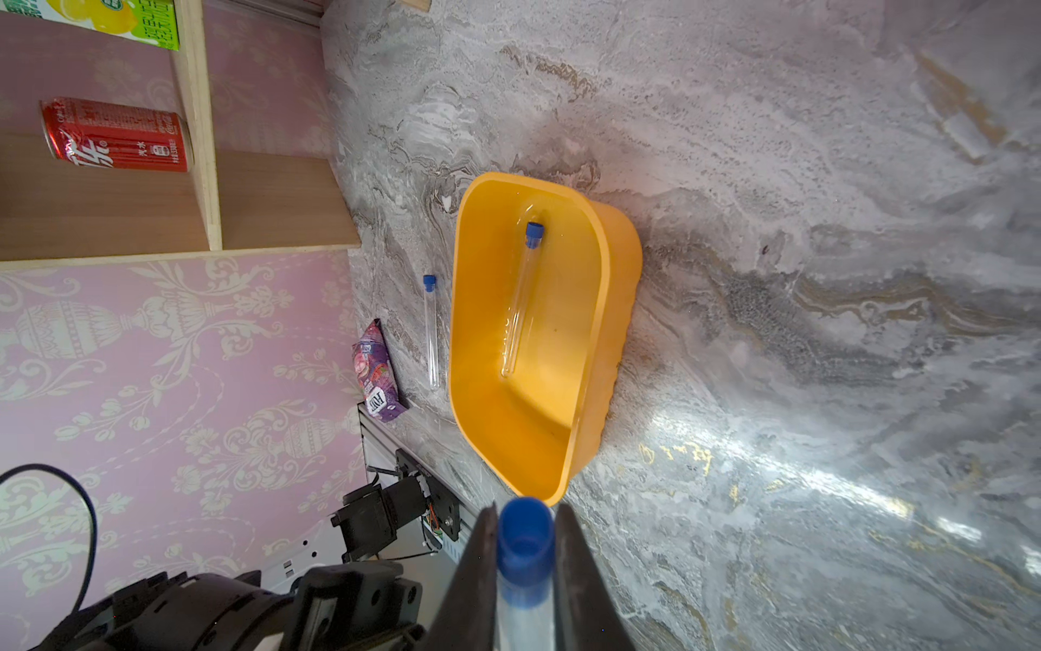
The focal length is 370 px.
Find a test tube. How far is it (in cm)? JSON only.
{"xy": [533, 234], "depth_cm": 32.9}
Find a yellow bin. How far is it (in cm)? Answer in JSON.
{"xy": [529, 419], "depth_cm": 38.5}
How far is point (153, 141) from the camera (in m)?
0.426
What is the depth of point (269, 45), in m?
0.646
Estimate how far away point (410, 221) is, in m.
0.523
